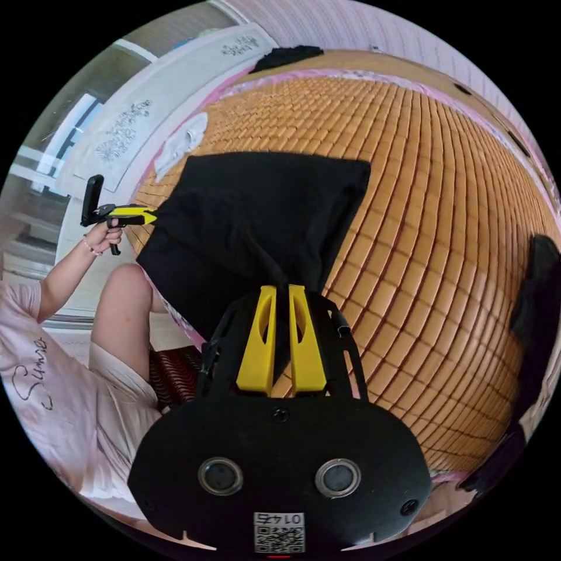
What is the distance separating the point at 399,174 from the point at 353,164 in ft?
0.233

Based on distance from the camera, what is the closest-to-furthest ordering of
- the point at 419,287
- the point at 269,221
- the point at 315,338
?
the point at 315,338
the point at 419,287
the point at 269,221

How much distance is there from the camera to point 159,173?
44.1 centimetres

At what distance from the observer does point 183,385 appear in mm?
374

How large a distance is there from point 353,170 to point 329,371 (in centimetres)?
24.6

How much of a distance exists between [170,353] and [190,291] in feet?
1.220

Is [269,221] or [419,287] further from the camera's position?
[269,221]

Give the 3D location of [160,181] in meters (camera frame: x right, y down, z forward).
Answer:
(-0.448, -0.396, 0.443)

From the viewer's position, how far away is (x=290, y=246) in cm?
19.6

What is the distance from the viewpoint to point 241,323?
0.275ft

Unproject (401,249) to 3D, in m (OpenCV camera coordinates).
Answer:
(0.144, -0.043, 0.159)

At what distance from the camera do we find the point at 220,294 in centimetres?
22.5

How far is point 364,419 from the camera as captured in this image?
0.130ft

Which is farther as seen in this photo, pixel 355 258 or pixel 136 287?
pixel 136 287

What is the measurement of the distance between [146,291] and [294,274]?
0.514 m

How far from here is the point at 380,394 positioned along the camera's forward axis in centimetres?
14.2

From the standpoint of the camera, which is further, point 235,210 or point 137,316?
point 137,316

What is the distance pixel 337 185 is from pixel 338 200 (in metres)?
0.023

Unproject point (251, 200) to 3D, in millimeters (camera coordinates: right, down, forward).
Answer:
(-43, -131, 229)

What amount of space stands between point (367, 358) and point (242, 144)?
47.4cm

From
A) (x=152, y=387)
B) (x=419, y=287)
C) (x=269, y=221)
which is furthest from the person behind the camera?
(x=152, y=387)

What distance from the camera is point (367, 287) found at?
6.66 inches
